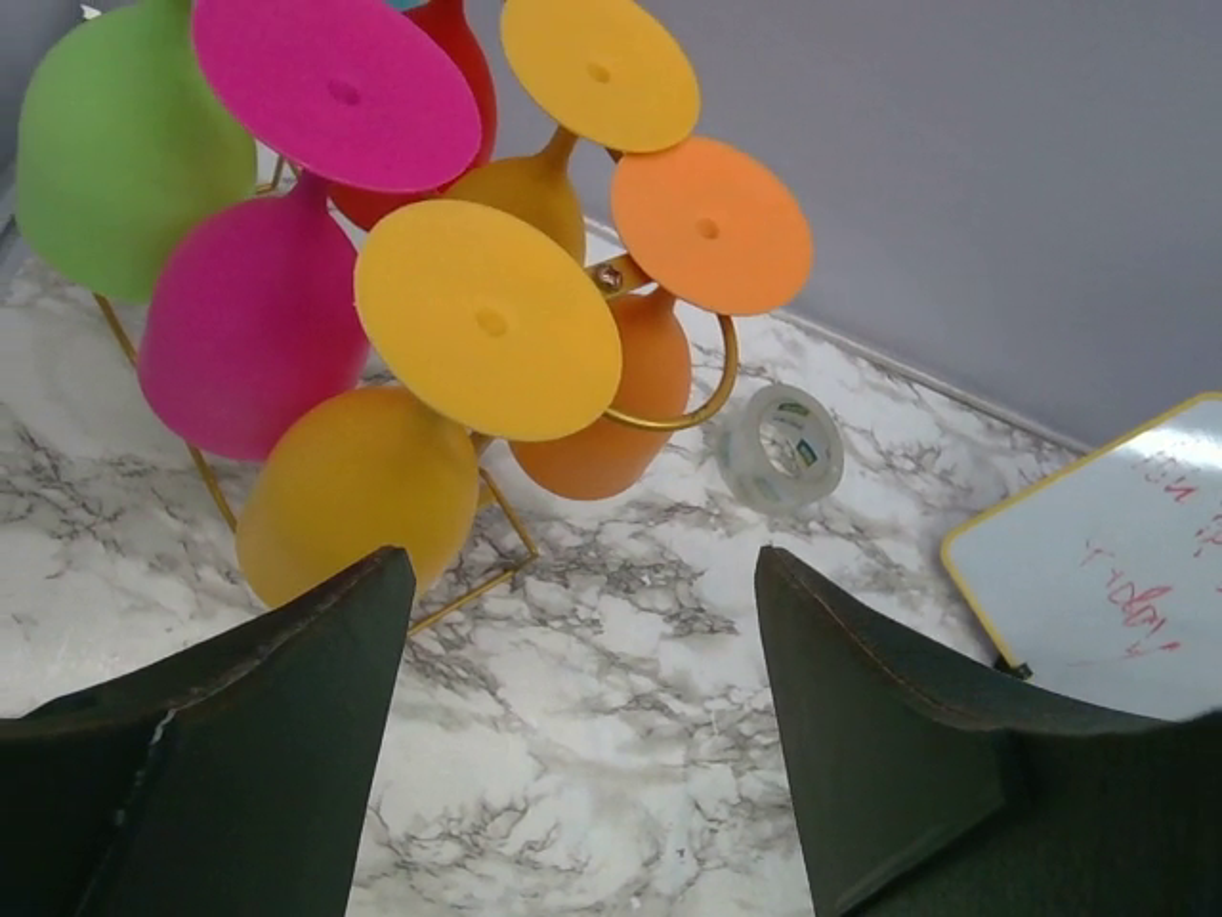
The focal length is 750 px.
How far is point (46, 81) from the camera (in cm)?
26.4
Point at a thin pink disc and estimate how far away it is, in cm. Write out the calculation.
Location: (340, 85)
Edges: (218, 96), (472, 96)
Span in pixels = 472 - 218 = 254 px
Real span ≈ 7.0 cm
Distance from the camera = focal length * real span / span in pixels = 750 * 7.0 / 254 = 20.7 cm
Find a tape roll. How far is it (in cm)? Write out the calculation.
Location: (766, 449)
Edges: (724, 479), (833, 421)
Span in pixels = sqrt((833 - 724)^2 + (479 - 421)^2) = 123 px
Real span ≈ 11.4 cm
Distance from the camera = focal length * real span / span in pixels = 750 * 11.4 / 123 = 69.5 cm
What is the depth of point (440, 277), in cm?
19.3
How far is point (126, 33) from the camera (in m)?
0.257
